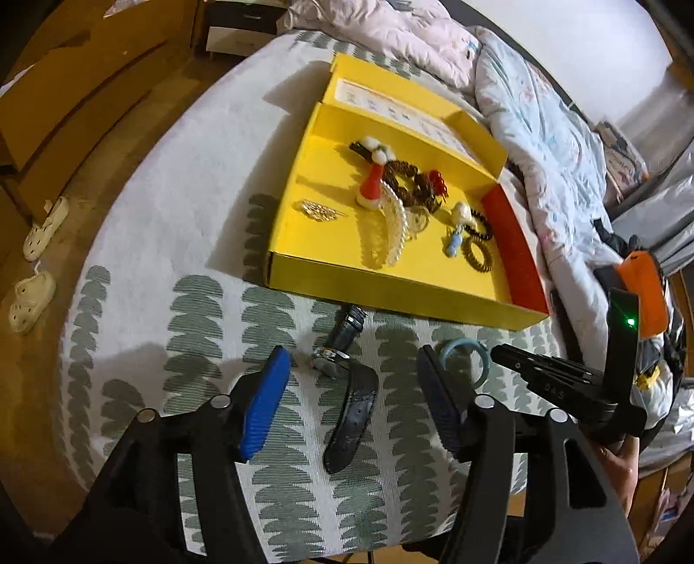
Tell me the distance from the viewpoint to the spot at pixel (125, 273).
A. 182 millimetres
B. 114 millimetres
A
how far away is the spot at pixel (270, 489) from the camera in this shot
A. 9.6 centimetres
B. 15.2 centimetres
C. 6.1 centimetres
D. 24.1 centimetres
B
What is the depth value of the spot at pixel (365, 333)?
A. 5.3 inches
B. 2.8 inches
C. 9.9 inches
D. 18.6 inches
C
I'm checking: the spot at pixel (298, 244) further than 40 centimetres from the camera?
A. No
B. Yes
A
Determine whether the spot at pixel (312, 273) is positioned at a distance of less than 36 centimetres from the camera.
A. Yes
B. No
A
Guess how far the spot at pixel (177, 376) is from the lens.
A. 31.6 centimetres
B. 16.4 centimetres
B
